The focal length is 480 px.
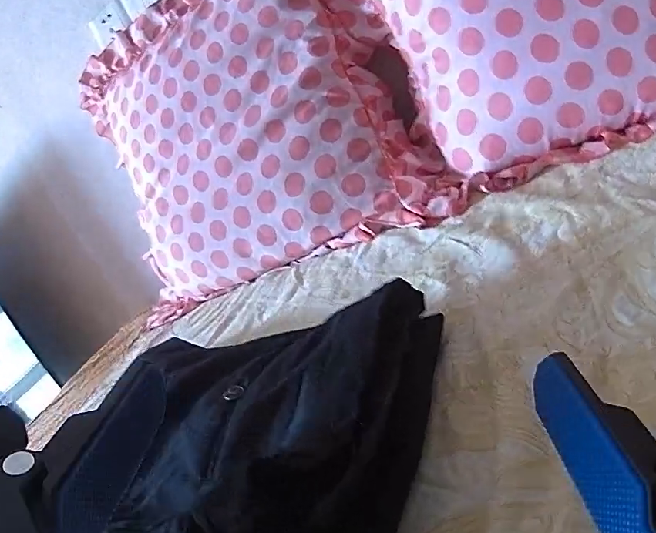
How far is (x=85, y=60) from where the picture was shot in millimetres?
746

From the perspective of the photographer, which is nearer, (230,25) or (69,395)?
(230,25)

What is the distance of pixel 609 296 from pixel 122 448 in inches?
10.30

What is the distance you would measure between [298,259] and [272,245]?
4.1 cm

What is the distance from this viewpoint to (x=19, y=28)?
74.4cm

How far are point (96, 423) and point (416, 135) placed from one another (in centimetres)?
55.9

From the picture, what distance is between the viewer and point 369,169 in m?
0.556

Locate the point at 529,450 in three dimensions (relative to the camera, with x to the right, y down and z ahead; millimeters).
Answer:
(90, 85, 191)

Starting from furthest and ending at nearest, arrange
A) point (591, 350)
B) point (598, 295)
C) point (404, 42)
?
point (404, 42) → point (598, 295) → point (591, 350)

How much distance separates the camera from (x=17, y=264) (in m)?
1.081

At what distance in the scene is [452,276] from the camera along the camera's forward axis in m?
0.375

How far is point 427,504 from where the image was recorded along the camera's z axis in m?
0.200

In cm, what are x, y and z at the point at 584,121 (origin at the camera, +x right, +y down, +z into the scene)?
(25.8, -14.2, 41.1)

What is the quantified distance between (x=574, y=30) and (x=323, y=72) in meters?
0.301

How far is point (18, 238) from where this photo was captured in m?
1.034

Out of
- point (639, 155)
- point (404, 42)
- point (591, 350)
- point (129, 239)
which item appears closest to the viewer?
point (591, 350)

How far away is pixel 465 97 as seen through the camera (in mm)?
467

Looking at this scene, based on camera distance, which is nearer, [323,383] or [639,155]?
[323,383]

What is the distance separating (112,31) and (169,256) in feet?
1.362

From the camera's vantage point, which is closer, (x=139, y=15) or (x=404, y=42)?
(x=404, y=42)

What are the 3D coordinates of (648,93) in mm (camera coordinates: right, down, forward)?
(314, -164, 365)

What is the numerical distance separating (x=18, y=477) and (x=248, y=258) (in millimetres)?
582

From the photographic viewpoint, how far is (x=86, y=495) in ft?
0.243
